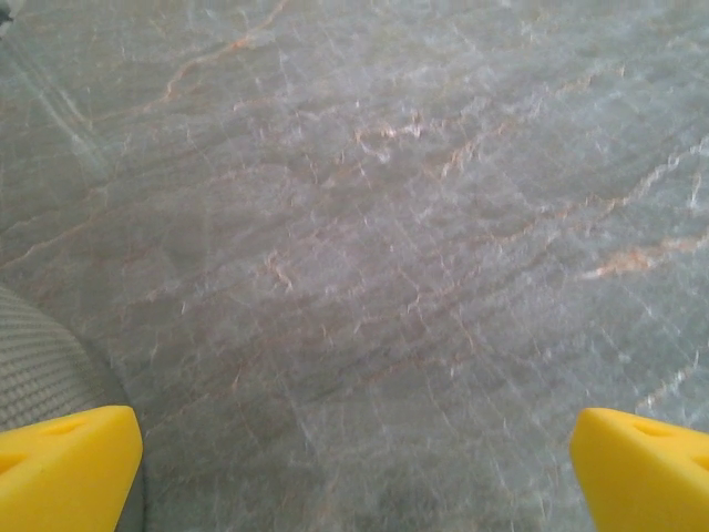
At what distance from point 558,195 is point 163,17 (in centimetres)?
30.9

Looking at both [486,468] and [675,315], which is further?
[675,315]

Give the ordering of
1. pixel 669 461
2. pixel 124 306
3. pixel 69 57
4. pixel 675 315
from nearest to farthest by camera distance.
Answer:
pixel 669 461, pixel 675 315, pixel 124 306, pixel 69 57

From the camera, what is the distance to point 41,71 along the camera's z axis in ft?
0.998

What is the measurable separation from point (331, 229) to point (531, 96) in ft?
0.459

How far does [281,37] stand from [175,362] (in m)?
0.230

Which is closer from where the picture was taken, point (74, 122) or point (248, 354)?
point (248, 354)

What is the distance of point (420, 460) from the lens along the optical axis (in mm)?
154

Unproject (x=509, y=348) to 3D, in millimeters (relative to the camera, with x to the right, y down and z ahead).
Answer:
(63, 32, 172)

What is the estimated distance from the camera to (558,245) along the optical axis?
0.635 feet

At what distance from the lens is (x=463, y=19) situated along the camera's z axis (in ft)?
0.944

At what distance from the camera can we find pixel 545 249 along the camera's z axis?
0.193 metres

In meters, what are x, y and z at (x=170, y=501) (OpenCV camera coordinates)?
(-0.064, 0.084, 0.155)

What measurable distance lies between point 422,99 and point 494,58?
0.188 feet

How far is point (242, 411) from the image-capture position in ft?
0.555

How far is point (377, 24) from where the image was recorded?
29.3 centimetres

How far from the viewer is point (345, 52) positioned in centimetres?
28.1
